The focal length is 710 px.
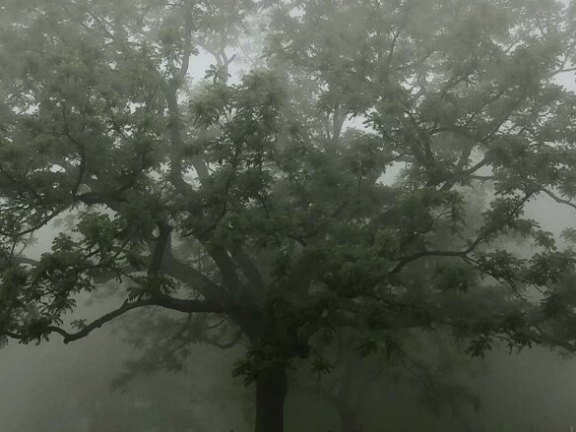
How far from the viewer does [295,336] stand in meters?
18.3

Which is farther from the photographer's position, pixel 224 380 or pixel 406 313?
pixel 224 380

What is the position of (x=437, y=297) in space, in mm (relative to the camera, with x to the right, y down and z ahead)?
(4327, 2345, 20643)

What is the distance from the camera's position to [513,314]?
1691 centimetres

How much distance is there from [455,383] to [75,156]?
19.4 m

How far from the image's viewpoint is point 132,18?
21.5 metres

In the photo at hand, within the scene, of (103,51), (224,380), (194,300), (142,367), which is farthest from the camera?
(224,380)

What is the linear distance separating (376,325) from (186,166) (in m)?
7.40

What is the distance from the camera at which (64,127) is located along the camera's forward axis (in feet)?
52.9

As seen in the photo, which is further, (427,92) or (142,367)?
(142,367)

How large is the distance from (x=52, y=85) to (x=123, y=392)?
17.3m

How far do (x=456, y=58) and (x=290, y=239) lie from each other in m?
6.66

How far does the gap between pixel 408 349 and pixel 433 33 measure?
13.7 metres

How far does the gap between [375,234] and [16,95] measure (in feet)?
34.0

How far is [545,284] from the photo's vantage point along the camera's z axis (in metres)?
17.3

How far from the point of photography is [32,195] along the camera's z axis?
16220 mm

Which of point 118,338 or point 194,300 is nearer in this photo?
point 194,300

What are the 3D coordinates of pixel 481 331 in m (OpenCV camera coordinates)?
(4.52, 2.67, 16.68)

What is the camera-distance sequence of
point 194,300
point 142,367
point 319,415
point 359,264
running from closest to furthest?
point 359,264, point 194,300, point 142,367, point 319,415

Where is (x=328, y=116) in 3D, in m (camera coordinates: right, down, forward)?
(1.34, -3.31, 23.43)

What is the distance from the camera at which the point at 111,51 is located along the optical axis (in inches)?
726

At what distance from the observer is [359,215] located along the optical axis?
1779 cm

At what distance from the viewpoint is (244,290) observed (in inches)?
835
